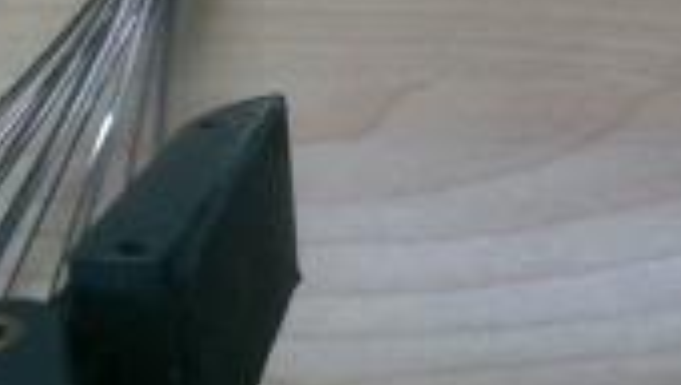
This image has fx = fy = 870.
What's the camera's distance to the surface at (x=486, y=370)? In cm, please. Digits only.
16.8
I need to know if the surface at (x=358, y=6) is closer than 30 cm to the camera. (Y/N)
Y.
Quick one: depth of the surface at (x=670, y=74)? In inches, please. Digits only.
6.9
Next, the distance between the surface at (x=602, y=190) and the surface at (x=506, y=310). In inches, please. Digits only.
1.2
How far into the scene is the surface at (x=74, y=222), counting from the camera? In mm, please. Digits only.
204
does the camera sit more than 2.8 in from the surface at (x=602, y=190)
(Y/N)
Y.
